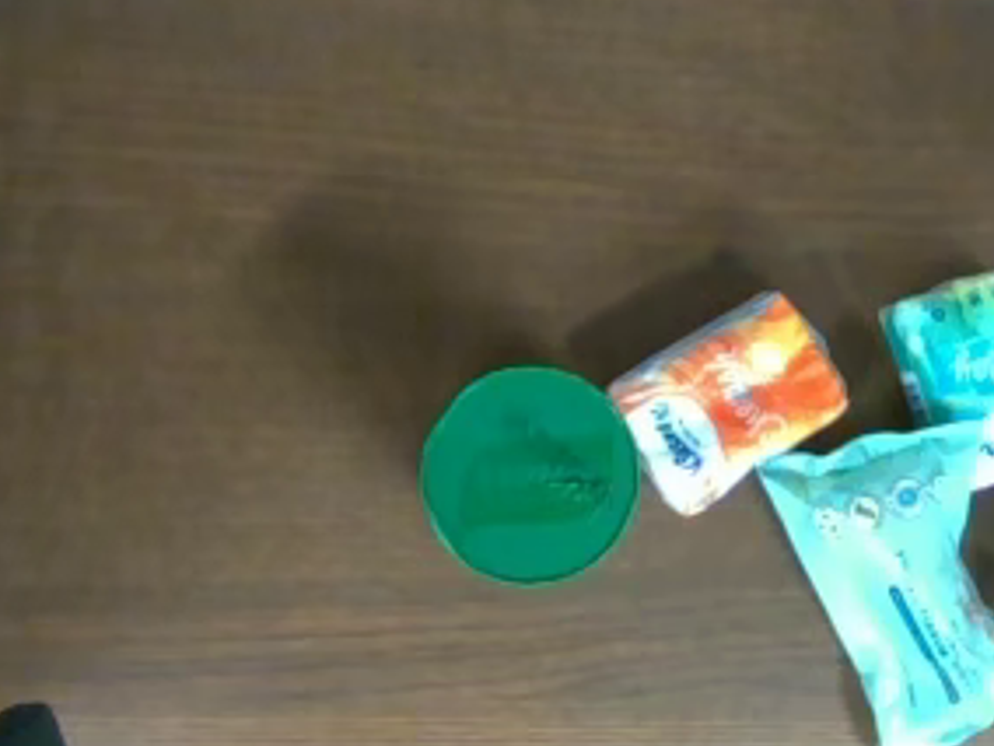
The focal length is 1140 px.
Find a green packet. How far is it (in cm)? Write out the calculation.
Position in the image: (957, 667)
Opposite edges: (869, 439), (988, 723)
Apparent span = sqrt((988 - 869)^2 + (723 - 439)^2) = 308 px
Actual span ≈ 10.9 cm
Depth = focal length * actual span / apparent span = 1140 * 10.9 / 308 = 40.3 cm
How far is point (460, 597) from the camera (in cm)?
41.8
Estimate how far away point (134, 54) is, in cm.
41.1
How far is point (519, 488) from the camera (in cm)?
33.9
